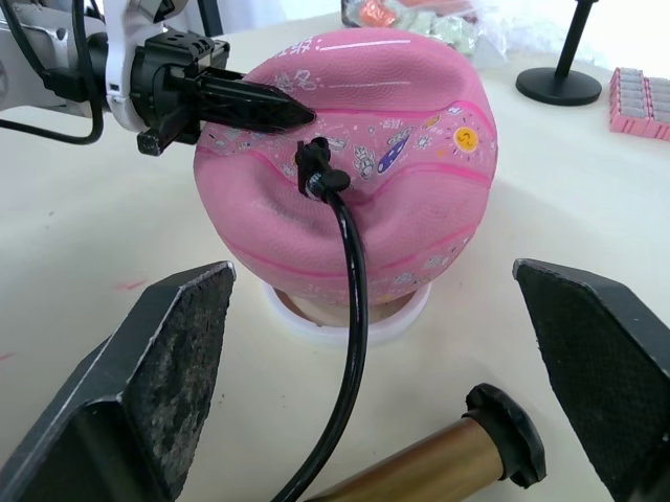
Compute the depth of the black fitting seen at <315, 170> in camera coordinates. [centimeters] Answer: 19.5 cm
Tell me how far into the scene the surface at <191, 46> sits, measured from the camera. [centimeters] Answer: 23.1 cm
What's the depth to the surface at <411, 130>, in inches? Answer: 8.0 in
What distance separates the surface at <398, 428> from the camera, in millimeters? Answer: 209 mm
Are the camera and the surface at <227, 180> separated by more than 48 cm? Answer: Nope
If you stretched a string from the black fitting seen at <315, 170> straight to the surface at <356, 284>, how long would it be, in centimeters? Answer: 6.3 cm
